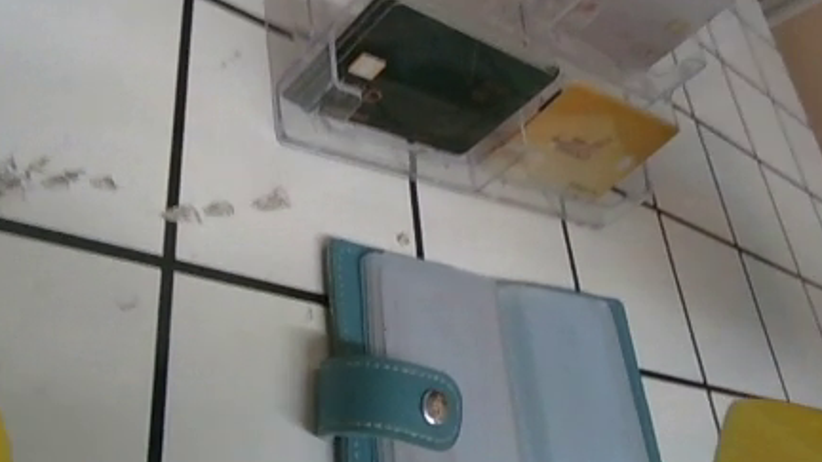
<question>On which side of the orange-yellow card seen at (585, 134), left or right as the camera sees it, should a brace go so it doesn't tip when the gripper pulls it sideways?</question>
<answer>left</answer>
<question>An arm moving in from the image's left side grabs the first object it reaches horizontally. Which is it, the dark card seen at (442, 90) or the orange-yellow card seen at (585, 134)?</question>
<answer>the dark card</answer>
